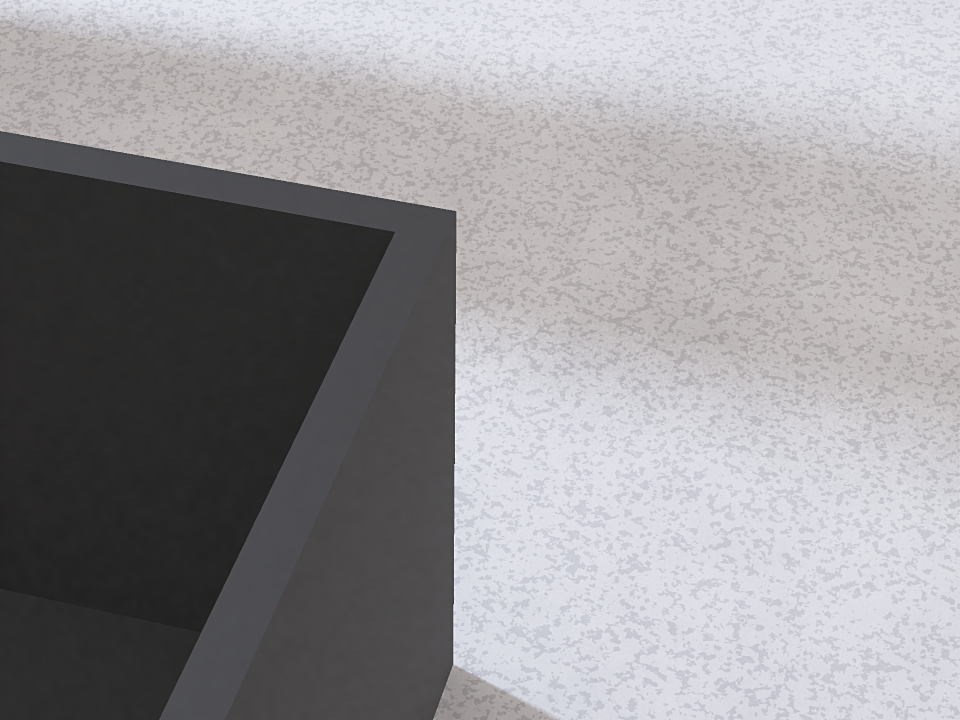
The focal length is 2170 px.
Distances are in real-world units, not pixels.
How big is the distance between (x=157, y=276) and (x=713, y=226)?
0.699 ft

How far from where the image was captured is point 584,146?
1.954 feet

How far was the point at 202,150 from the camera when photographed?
592 mm

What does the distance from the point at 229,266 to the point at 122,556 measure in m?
0.09

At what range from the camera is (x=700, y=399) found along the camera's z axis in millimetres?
520

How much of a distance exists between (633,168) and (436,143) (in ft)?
0.18

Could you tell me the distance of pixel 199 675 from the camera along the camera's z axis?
0.30m

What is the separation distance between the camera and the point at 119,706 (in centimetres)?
44.3

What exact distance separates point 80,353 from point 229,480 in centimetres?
3.9

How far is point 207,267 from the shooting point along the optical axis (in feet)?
1.28

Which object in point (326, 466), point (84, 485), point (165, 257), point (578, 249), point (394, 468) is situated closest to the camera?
point (326, 466)

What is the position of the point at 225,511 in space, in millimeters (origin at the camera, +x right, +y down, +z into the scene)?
(-51, 30, 432)

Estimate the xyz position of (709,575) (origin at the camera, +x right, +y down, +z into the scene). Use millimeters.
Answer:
(50, 47, 477)

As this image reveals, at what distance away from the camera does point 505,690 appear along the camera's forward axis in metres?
0.45

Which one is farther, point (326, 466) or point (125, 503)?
point (125, 503)

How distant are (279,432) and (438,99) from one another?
21.9 centimetres

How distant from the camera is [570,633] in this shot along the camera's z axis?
0.46 metres

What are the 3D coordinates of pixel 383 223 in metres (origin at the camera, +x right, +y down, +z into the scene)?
(-0.017, -0.024, 0.374)

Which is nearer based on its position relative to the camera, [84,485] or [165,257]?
[165,257]

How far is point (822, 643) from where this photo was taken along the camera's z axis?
463 mm

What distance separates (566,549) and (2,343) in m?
0.14

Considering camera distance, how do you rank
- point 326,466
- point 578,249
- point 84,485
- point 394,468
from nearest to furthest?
point 326,466 → point 394,468 → point 84,485 → point 578,249
